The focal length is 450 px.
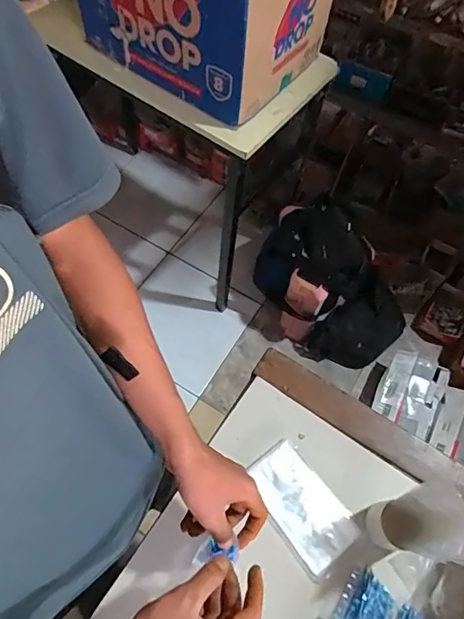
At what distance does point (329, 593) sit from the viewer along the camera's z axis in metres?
0.576

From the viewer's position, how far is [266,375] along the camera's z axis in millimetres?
699

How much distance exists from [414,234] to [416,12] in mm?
717

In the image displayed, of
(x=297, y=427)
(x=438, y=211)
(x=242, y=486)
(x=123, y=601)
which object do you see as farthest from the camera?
(x=438, y=211)

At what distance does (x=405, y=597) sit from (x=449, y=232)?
4.364 feet

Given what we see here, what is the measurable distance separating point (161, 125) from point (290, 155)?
0.529 m

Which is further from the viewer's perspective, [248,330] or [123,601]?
[248,330]

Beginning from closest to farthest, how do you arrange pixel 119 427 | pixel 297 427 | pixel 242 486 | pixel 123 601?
pixel 119 427, pixel 242 486, pixel 123 601, pixel 297 427

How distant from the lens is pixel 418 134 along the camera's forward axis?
4.847 ft

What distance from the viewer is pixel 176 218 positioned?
5.691ft

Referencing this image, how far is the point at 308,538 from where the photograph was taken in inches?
23.01

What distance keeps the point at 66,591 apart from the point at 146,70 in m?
0.960

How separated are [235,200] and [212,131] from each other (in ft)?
0.774

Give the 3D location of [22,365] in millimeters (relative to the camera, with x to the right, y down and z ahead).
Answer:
(-118, 32, 257)

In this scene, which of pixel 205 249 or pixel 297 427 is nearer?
pixel 297 427

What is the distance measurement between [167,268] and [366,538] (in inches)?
48.14

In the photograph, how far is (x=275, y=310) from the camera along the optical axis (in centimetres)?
154.4

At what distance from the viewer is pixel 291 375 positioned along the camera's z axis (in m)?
0.696

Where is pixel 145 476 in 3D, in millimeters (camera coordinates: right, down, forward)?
(-93, 180, 490)

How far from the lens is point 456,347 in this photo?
156.9 centimetres

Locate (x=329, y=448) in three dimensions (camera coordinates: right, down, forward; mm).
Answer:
(141, 200, 653)

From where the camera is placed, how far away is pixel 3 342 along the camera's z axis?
0.782ft

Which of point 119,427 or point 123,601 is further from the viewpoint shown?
point 123,601
